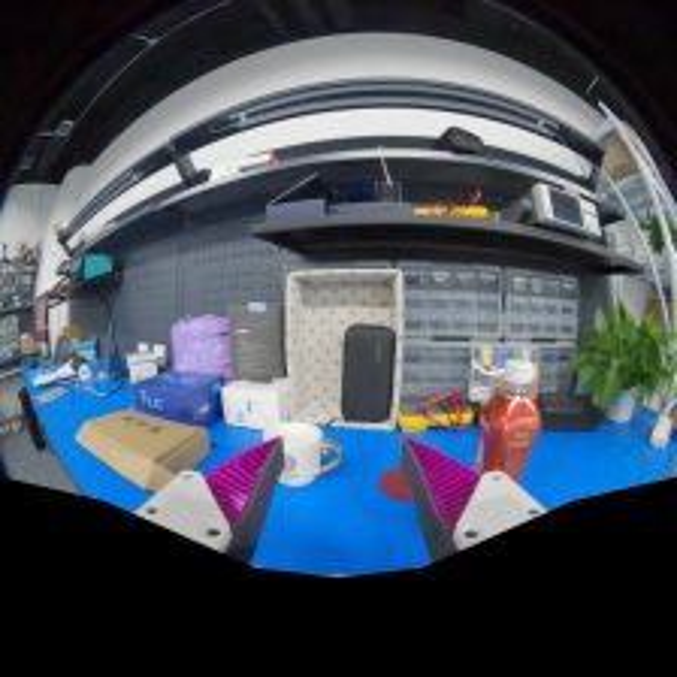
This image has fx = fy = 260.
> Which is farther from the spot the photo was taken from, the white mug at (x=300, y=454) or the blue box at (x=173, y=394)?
the blue box
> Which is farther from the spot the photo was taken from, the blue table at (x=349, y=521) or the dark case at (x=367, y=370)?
the dark case
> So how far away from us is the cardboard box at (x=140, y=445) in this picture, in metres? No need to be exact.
0.29 m
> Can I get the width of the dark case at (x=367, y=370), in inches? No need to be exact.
4 in
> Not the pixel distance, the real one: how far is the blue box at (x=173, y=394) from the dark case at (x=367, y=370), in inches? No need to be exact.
17 in
